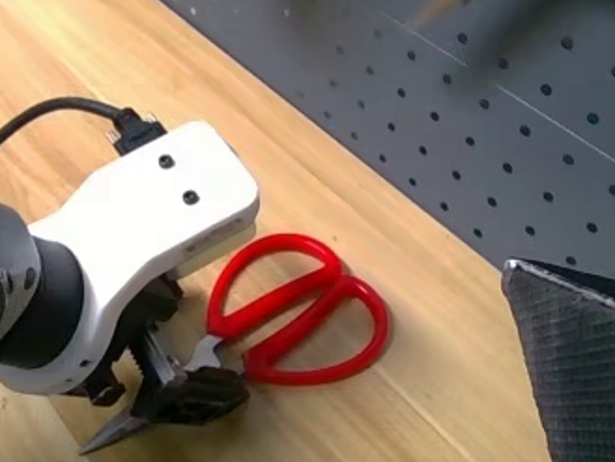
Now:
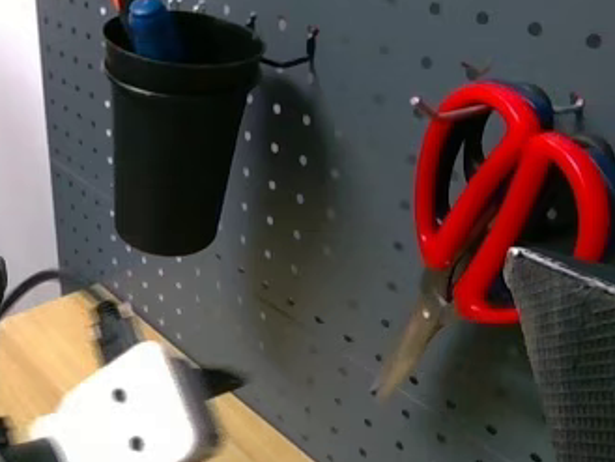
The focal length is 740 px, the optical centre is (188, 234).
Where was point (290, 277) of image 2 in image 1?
out of view
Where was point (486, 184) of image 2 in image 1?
out of view
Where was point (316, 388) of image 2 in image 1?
[346, 57]
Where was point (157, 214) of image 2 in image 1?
out of view
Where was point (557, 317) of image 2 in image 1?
on the gripper
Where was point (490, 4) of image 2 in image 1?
out of view
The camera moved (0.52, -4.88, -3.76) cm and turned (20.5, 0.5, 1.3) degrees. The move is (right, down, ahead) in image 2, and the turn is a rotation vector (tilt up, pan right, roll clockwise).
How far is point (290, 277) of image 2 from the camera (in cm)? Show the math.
In image 1: out of view, so can't triangulate
Estimated depth ~ 47.6 cm
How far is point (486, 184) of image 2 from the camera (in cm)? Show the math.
In image 1: out of view, so can't triangulate
Estimated depth ~ 28.5 cm
